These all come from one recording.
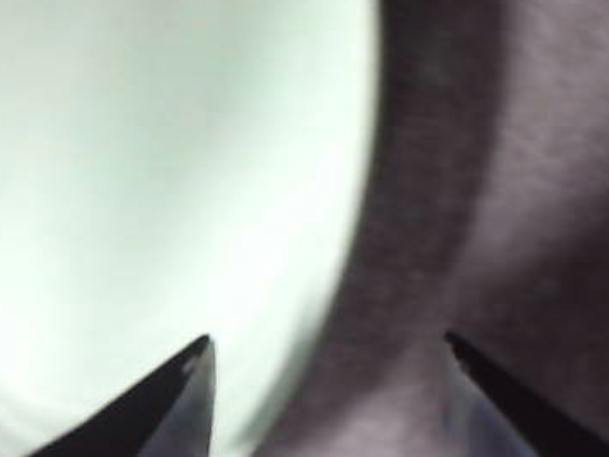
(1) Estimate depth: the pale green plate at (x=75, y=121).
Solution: 20.5 centimetres.
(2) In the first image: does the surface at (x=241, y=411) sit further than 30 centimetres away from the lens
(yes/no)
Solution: No.
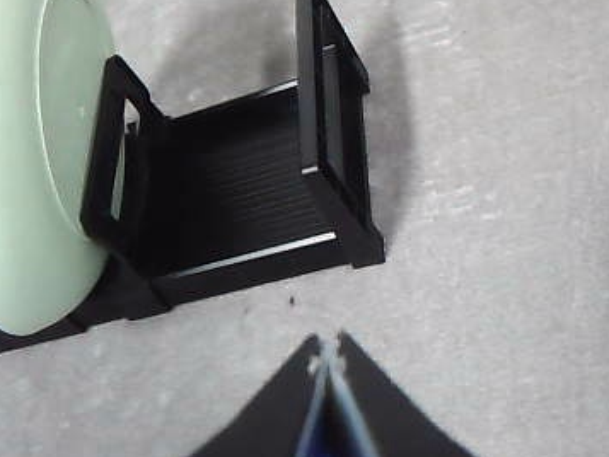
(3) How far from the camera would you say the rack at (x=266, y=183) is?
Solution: 40.3 centimetres.
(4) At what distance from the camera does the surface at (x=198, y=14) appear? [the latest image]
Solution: 50.9 centimetres.
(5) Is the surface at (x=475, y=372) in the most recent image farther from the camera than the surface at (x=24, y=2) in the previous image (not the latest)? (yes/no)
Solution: Yes.
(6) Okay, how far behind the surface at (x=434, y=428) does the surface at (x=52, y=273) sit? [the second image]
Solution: 22.4 centimetres.
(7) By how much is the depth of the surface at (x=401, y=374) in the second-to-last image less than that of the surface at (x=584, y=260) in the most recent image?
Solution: 16.7 centimetres.
